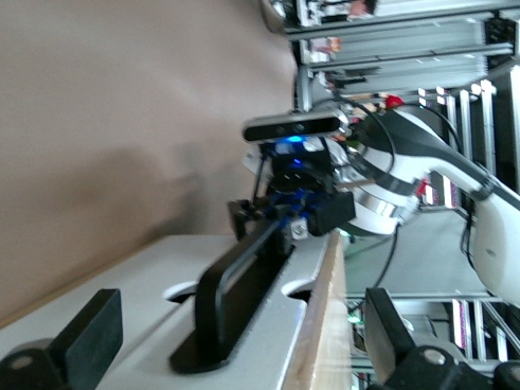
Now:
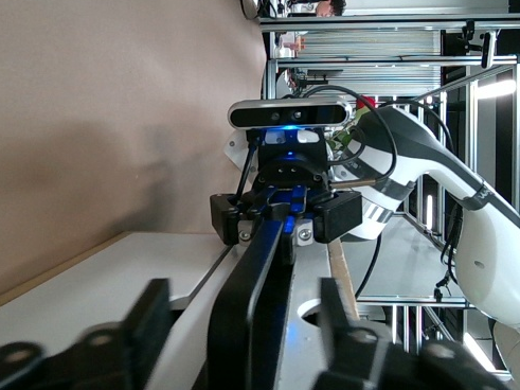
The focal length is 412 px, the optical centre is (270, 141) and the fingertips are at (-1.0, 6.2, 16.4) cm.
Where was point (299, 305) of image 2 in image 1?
[284, 284]
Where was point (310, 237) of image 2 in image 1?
[305, 232]
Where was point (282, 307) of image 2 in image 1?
[267, 286]
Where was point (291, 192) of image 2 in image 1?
[294, 195]
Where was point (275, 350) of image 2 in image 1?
[251, 313]
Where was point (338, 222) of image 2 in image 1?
[329, 218]
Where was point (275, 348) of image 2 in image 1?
[252, 312]
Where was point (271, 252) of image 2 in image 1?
[256, 243]
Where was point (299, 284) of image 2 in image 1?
[292, 270]
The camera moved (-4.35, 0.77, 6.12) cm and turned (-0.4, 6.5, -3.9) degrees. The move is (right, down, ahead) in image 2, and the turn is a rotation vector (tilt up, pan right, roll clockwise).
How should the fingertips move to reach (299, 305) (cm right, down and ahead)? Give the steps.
Match in image 1: (284, 284)
Lens distortion: small
With the camera's turn undone = (284, 284) rotated by (0.4, -6.5, 3.9) degrees = (228, 280)
Disparity in x = 228 - 299 = -71 px
Pixels from centre = 228 - 270 = -42 px
Depth = (focal length × move right - pixels from centre × move ahead) / disparity = (412 × (-4.35) - (-42) × 6.12) / (-71) = (-1792.2 - (-257.04)) / (-71) = -1535.16 / (-71) = 21.6 cm
Right of the camera = (x - centre x) × depth / focal length = (299 - 270) × 21.6 / 412 = 1.5 cm
Down from the camera = (y - centre y) × depth / focal length = (305 - 141) × 21.6 / 412 = 8.6 cm
Offset = (right, down, depth) - fingertips = (1.5, 8.6, 21.6) - (-1.0, 6.2, 16.4) = (2.5, 2.4, 5.2) cm
Between the fingers? no
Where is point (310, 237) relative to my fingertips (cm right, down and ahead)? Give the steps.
Match in image 1: (305, 232)
Lens distortion: small
With the camera's turn undone = (305, 232) rotated by (0.4, -6.5, 3.9) degrees = (252, 229)
Disparity in x = 252 - 310 = -58 px
Pixels from centre = 252 - 270 = -18 px
Depth = (focal length × move right - pixels from centre × move ahead) / disparity = (412 × (-4.35) - (-18) × 6.12) / (-58) = (-1792.2 - (-110.16)) / (-58) = -1682.04 / (-58) = 29.0 cm
Right of the camera = (x - centre x) × depth / focal length = (310 - 270) × 29.0 / 412 = 2.8 cm
Down from the camera = (y - centre y) × depth / focal length = (237 - 141) × 29.0 / 412 = 6.8 cm
Offset = (right, down, depth) - fingertips = (2.8, 6.8, 29.0) - (-1.0, 6.2, 16.4) = (3.8, 0.6, 12.6) cm
Between the fingers? no
